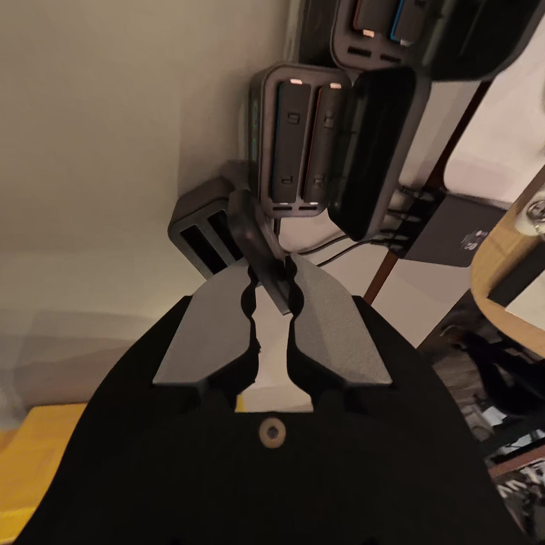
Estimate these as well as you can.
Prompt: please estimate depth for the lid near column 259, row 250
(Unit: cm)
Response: Around 11 centimeters.

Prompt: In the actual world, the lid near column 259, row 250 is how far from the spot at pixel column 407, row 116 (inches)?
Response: Roughly 3 inches.

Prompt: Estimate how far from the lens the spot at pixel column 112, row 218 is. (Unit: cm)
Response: Depth: 17 centimeters.

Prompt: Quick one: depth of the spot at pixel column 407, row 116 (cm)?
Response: The camera is 9 centimeters from the spot at pixel column 407, row 116.

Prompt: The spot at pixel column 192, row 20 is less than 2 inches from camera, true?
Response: no

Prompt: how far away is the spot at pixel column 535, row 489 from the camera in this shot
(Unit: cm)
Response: The spot at pixel column 535, row 489 sits about 127 centimeters away.

